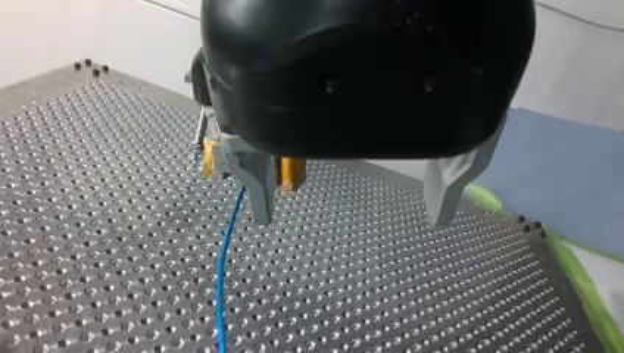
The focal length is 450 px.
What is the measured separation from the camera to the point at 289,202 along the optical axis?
1.853 feet

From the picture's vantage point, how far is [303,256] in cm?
48.1

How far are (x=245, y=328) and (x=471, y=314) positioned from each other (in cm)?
26.0

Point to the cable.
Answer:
(221,280)

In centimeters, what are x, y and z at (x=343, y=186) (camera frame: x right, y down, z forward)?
(4.1, 0.0, 65.7)

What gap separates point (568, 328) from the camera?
0.530 metres

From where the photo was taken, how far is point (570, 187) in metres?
0.933

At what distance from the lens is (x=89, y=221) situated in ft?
1.369

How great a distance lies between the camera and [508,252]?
0.650m

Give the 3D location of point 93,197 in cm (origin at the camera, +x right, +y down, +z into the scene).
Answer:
(-22.1, 1.2, 44.8)

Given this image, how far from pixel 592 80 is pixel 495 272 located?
0.537 m

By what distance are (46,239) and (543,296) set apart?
0.566m

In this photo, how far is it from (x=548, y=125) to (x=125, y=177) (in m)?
0.793

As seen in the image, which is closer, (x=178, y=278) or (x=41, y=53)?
(x=178, y=278)

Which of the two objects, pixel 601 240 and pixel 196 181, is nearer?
pixel 196 181

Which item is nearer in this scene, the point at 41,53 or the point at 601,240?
the point at 41,53

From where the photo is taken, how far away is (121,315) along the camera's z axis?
344mm

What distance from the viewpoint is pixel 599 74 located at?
0.878 meters
